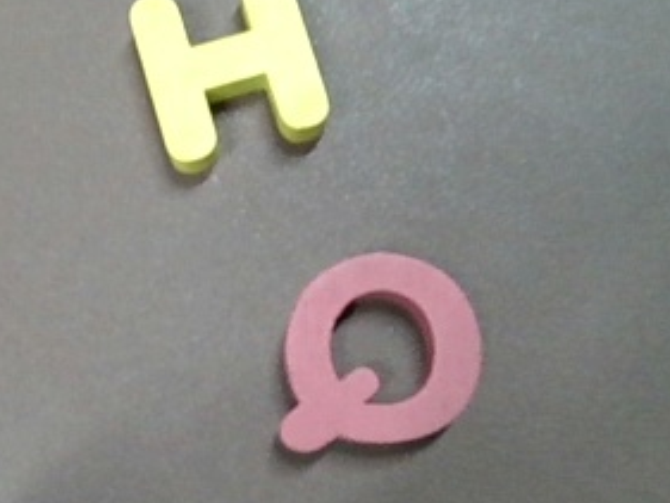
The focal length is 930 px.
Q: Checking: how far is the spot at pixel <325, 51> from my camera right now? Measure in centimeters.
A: 17.3
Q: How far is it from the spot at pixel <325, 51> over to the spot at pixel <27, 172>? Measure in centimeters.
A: 5.9
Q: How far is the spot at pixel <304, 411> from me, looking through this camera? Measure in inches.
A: 6.0
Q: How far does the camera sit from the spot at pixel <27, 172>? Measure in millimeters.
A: 162
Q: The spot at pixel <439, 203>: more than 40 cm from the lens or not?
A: No
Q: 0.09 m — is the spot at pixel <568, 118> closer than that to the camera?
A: No
